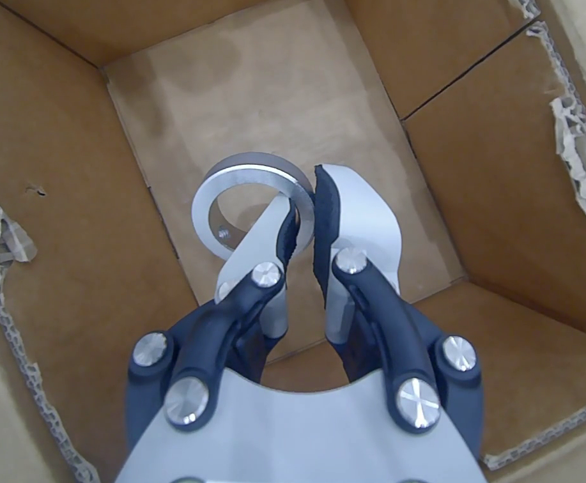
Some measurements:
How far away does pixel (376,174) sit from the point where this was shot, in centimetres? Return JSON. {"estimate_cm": 24.4}
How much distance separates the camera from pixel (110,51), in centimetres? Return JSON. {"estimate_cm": 21.7}
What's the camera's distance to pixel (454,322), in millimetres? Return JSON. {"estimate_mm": 207}
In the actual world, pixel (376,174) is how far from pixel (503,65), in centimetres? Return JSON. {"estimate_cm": 13.6}
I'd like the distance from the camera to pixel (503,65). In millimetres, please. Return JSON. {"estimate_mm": 111}
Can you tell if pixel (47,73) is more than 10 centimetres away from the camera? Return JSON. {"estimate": true}
